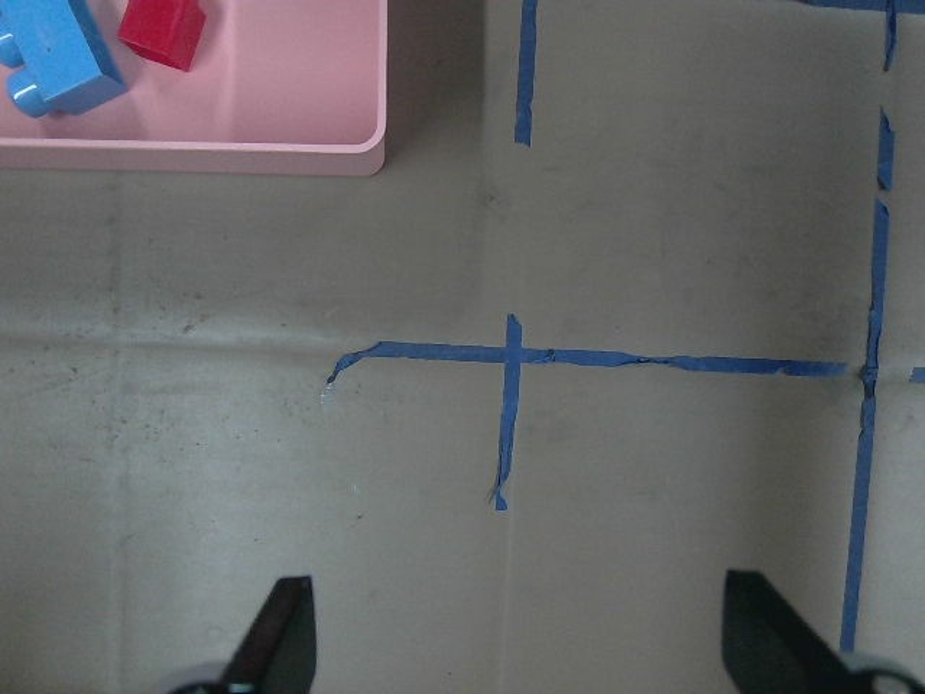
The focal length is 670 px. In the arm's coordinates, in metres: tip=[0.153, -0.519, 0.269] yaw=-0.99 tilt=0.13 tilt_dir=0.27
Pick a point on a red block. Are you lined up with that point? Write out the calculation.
Red block: pixel (162, 29)
Where the gripper would land: (469, 442)
Error right in the picture ≈ -0.169 m
Error up in the picture ≈ 0.245 m
Picture right, in the arm's axes = (cos(yaw), sin(yaw)) = (cos(-0.99), sin(-0.99)) = (0.549, -0.836)
Picture up, in the arm's axes = (-sin(yaw), cos(yaw)) = (0.836, 0.549)
Move = error right × picture right + error up × picture up = -0.169 × (0.549, -0.836) + 0.245 × (0.836, 0.549) = (0.112, 0.276) m
New position = tip + move = (0.153, -0.519) + (0.112, 0.276) = (0.265, -0.243) m
Length of the move = √(0.112² + 0.276²) = 0.298 m
Lined up (within 0.02 m)? 0.298 ≥ 0.02, so no
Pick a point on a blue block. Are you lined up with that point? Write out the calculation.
Blue block: pixel (68, 73)
Where the gripper would land: (469, 442)
Error right in the picture ≈ -0.222 m
Error up in the picture ≈ 0.221 m
Picture right, in the arm's axes = (cos(yaw), sin(yaw)) = (cos(-0.99), sin(-0.99)) = (0.549, -0.836)
Picture up, in the arm's axes = (-sin(yaw), cos(yaw)) = (0.836, 0.549)
Move = error right × picture right + error up × picture up = -0.222 × (0.549, -0.836) + 0.221 × (0.836, 0.549) = (0.063, 0.307) m
New position = tip + move = (0.153, -0.519) + (0.063, 0.307) = (0.216, -0.212) m
Length of the move = √(0.063² + 0.307²) = 0.313 m
Lined up (within 0.02 m)? 0.313 ≥ 0.02, so no
